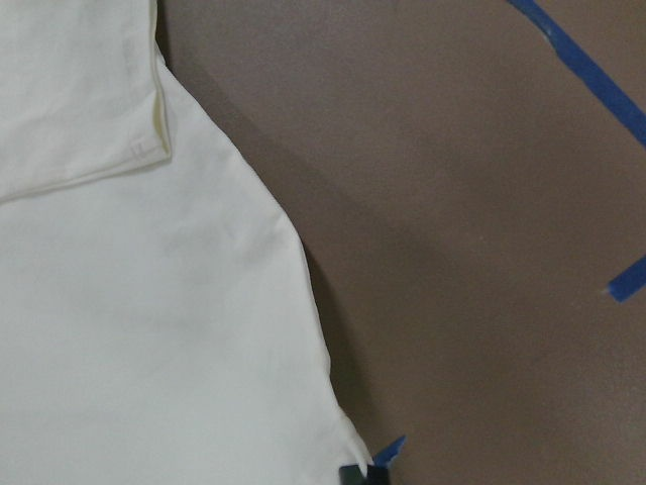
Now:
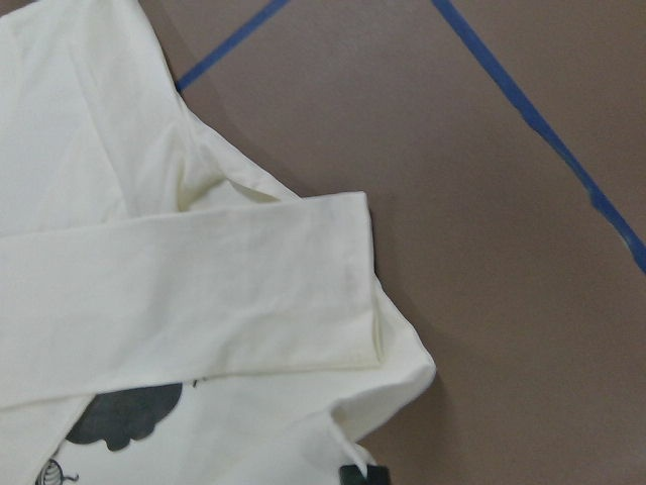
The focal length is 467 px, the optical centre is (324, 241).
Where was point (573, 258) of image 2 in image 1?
[484, 68]
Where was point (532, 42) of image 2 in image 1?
out of view
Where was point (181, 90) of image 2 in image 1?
out of view
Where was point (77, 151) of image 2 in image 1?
out of view
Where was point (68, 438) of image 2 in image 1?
out of view
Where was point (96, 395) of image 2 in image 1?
out of view
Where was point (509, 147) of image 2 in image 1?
out of view
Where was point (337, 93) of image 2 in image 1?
out of view
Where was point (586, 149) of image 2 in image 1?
out of view
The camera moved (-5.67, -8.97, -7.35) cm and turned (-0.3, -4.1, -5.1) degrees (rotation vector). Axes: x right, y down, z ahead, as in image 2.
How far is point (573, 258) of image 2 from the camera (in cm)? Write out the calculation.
Match in image 1: (484, 68)
Lens distortion: small
Without the rotation = (484, 68) rotated by (0.3, 4.1, 5.1) degrees = (538, 77)
Parallax in y = 77 - 258 = -181 px
Pixels from centre = 77 - 241 = -164 px
Depth = (focal length × move down - pixels from centre × move ahead) / parallax = (467 × (-8.97) - (-164) × (-7.35)) / (-181) = (-4188.99 - 1205.4) / (-181) = -5394.39 / (-181) = 29.8 cm
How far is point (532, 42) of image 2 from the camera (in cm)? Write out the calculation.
Match in image 1: out of view, so can't triangulate
Estimated depth ≈ 31.5 cm
